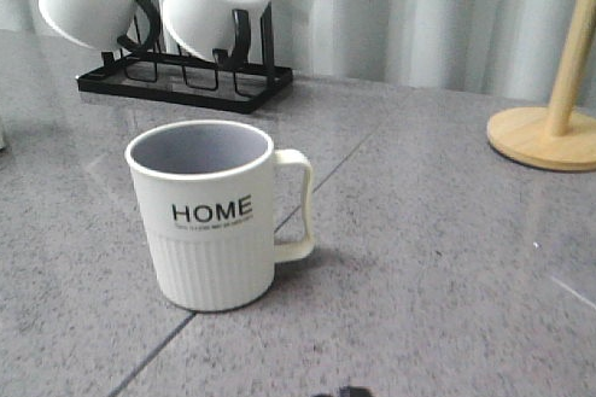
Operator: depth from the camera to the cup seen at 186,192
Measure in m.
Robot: 0.317 meters.
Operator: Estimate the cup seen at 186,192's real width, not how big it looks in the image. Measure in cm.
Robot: 10.5 centimeters.
